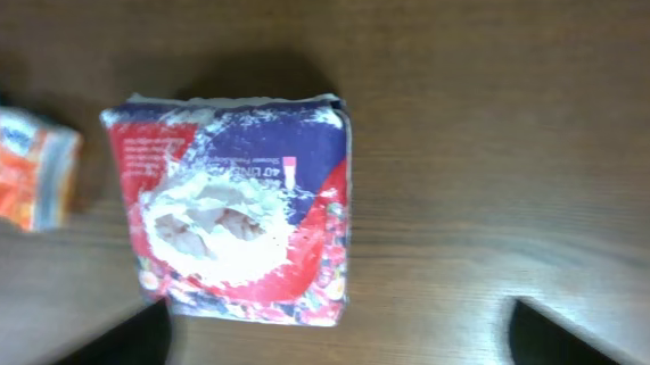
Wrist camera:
### Tell me how much more distant the surface at (329, 350) is than the surface at (372, 24). Answer in cm.
5.4 cm.

### As seen in the photo, which lies farther from the camera: the surface at (552, 96) or the surface at (33, 28)?
The surface at (33, 28).

### what's the real distance the surface at (372, 24) to the surface at (329, 350)
Answer in cm.
22.7 cm.

### What's the distance to the surface at (294, 268) from the camera position (cm)?
20.4 cm.

### How far does the camera sit from the surface at (406, 17) (cm)?
21.4 cm.

### Find the real distance, not the image one, between the surface at (294, 268) and the surface at (406, 17). Answer in cm.
15.9 cm.

### Not the pixel distance, the real one: how far is the surface at (33, 28) from the surface at (552, 96) (cm)?
34.2 cm.

### Let me know the depth of the surface at (499, 204). Answer in cm.
22.8 cm.

